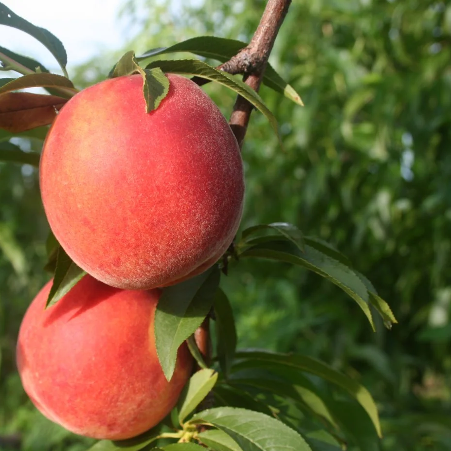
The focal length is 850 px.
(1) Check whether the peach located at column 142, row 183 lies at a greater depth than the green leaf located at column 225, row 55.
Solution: no
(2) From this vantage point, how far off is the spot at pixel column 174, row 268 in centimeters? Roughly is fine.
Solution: 30
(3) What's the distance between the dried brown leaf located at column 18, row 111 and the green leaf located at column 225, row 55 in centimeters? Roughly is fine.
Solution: 9
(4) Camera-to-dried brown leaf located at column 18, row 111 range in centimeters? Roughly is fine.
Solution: 32
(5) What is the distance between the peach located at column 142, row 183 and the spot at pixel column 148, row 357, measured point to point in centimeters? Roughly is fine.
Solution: 8
